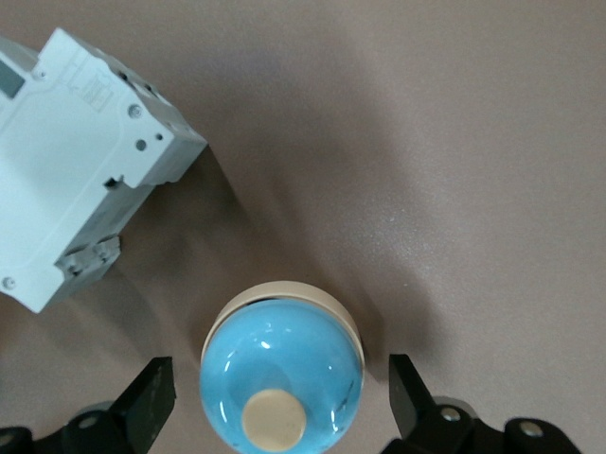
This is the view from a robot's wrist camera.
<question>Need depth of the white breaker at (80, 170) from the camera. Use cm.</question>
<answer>10.6 cm.</answer>
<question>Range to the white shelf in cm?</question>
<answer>Not found.</answer>
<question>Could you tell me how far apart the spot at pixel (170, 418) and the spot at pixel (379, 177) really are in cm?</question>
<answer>13.6 cm.</answer>
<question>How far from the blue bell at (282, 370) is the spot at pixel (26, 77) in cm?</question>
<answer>11.3 cm.</answer>
